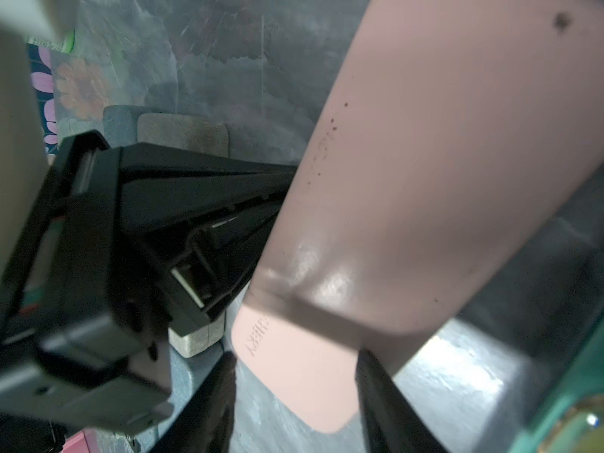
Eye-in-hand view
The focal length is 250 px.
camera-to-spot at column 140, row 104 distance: 0.233 m
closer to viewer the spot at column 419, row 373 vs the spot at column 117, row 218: The spot at column 117, row 218
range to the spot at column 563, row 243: 0.091 m
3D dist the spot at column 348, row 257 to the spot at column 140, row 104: 0.255 m
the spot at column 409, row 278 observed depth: 0.081 m
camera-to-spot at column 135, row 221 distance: 0.076 m
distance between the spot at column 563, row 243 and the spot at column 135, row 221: 0.140 m
